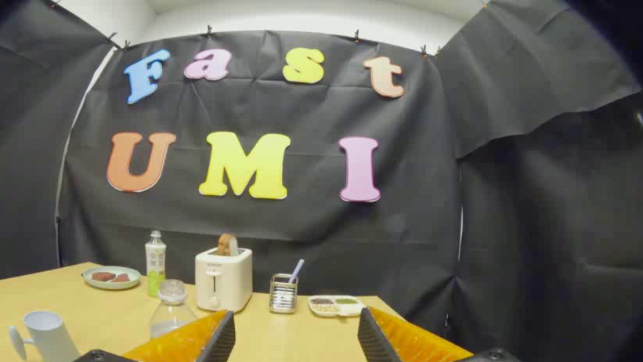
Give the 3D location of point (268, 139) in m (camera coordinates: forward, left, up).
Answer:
(0.944, 0.200, 0.188)

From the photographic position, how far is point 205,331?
0.324ft

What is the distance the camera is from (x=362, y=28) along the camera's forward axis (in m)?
1.117

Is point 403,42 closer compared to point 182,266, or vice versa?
point 182,266

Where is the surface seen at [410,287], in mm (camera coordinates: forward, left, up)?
(827, -347, -447)

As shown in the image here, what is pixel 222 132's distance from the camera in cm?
92.7

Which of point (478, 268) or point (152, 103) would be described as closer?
point (478, 268)

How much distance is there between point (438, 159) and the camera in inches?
36.34

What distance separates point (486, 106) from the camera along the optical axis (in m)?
0.740

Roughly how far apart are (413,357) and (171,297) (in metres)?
0.235

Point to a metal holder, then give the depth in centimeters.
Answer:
(283, 293), 60.7 centimeters

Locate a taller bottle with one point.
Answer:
(155, 262)

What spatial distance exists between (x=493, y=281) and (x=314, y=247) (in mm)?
655

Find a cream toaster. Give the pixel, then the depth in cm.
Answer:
(222, 279), 54.7 cm

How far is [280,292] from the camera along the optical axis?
0.608m

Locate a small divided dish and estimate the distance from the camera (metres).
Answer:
(334, 306), 0.600 metres

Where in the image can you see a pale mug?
[47, 336]

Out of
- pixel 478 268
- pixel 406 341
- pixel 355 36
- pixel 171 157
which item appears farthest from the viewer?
pixel 355 36

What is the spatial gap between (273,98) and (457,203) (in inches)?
34.29

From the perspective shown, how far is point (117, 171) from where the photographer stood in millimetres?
803

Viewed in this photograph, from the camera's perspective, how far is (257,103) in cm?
97.3

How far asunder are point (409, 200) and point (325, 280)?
45.8cm

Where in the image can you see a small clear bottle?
(172, 307)
